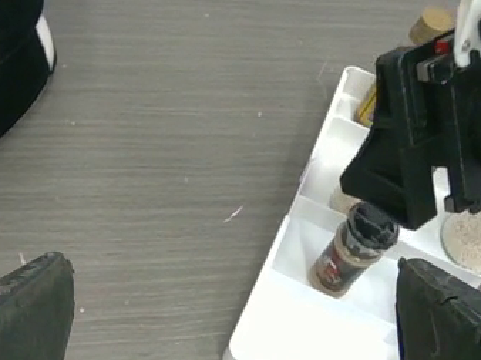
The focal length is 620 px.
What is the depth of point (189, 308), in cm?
51.2
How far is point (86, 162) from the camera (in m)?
0.564
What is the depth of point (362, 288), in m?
0.548
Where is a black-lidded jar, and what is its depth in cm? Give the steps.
Position in the image: (366, 235)
Endpoints: (334, 238), (371, 264)
Size in pixels = √((371 − 334)² + (264 − 238)²) = 45 px
Physical size ≈ 3.4 cm
Distance = focal length × physical size ÷ size in pixels = 620 × 3.4 ÷ 45 = 46.8 cm
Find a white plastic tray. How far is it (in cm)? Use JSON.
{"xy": [312, 339], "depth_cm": 51.4}
